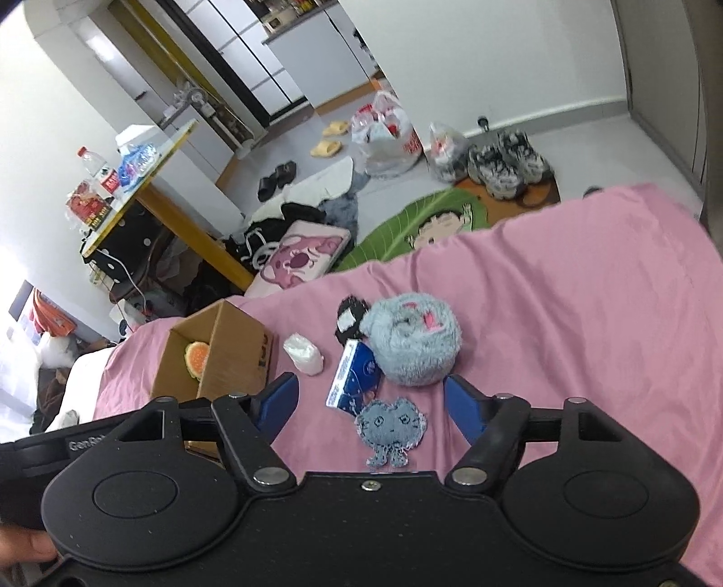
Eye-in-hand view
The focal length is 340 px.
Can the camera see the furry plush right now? Yes
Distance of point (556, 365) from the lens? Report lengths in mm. 251
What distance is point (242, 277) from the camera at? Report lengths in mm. 1248
